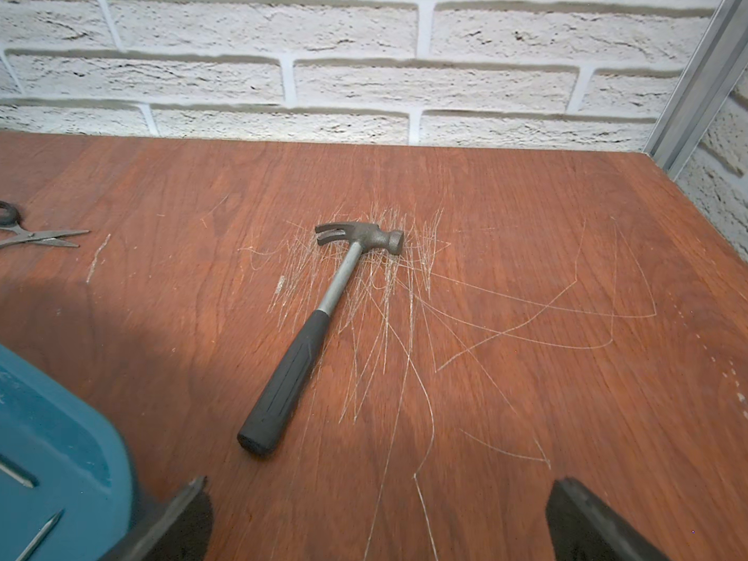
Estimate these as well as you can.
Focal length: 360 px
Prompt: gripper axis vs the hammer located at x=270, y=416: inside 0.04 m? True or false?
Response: false

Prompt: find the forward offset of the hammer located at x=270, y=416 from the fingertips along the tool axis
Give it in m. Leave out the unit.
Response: 0.065

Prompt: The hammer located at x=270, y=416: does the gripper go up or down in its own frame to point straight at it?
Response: down

